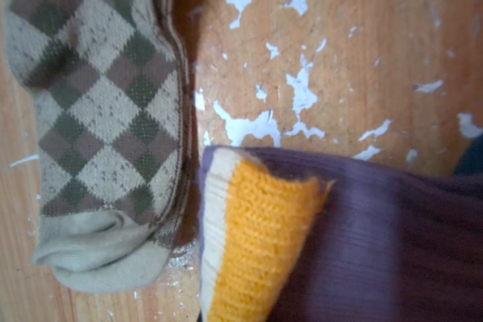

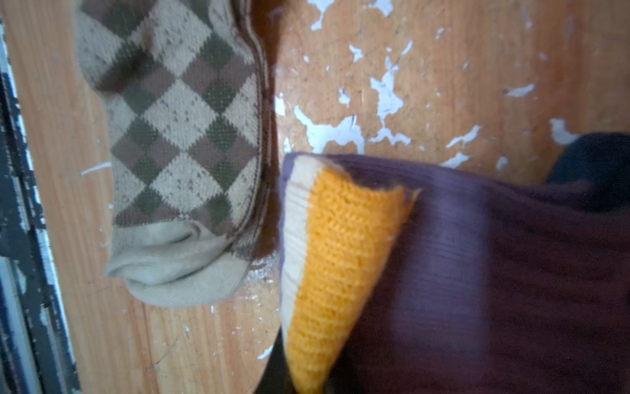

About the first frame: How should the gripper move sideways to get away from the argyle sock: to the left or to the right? right
